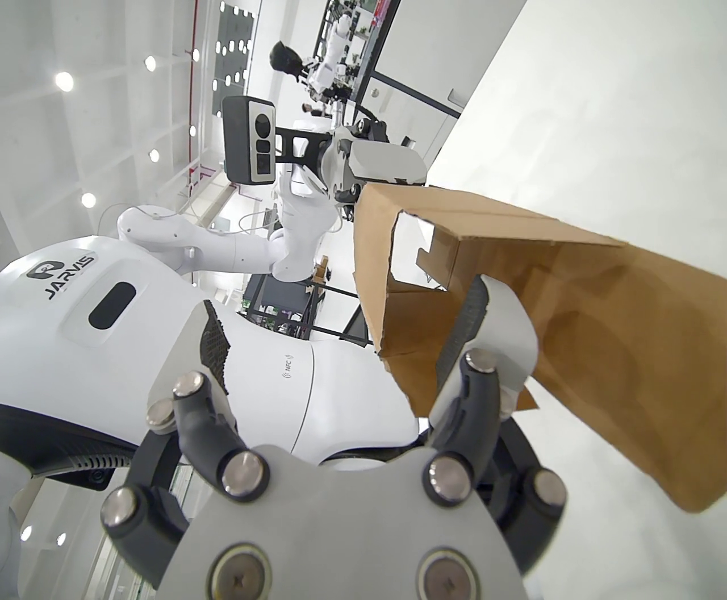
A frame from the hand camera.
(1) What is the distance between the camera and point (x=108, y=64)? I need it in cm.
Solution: 400.5 cm
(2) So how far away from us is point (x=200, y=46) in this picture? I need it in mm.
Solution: 5871 mm
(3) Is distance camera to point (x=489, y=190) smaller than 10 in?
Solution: no
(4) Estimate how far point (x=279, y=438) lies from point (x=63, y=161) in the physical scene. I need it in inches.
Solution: 240.3 in
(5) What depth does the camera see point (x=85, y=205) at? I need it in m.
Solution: 4.595 m
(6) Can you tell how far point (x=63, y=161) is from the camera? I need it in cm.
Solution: 392.0 cm
